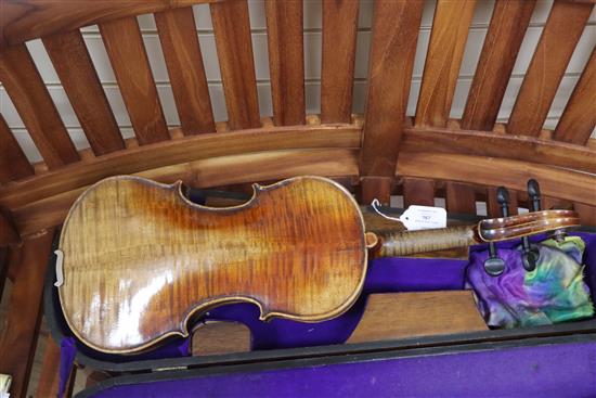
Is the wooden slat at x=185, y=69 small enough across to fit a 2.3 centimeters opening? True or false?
false
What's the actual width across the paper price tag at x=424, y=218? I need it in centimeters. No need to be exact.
3 centimeters
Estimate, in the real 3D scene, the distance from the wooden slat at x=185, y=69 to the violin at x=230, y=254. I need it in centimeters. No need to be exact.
22 centimeters
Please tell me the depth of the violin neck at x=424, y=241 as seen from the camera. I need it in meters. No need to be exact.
1.09 meters
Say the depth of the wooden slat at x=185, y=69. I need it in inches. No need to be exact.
43 inches
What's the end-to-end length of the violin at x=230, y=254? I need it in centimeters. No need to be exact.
60 centimeters
